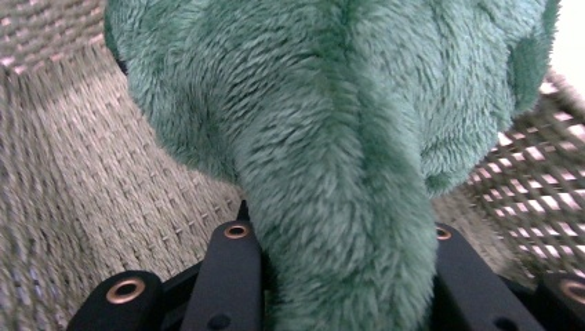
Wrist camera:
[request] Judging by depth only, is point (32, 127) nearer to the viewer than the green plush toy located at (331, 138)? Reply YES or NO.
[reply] NO
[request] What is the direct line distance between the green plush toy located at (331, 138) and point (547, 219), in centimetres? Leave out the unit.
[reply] 17.1
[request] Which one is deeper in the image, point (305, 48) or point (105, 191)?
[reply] point (105, 191)
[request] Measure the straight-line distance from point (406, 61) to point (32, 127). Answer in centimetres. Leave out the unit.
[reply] 29.2
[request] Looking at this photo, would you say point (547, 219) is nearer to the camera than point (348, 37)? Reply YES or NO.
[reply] NO
